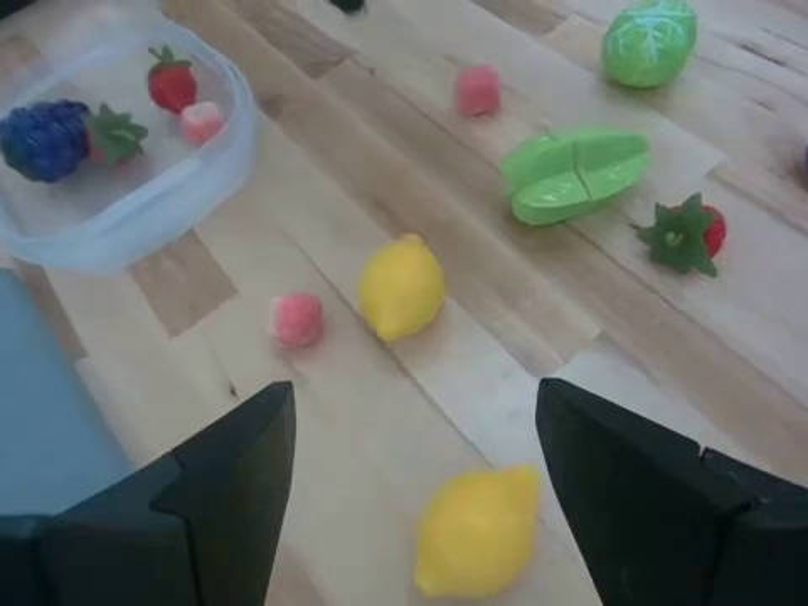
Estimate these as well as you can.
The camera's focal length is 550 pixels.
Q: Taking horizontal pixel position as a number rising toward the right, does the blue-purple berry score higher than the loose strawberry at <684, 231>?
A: no
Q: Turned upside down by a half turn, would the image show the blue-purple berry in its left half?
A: no
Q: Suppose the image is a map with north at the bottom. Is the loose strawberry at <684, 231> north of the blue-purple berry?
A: yes
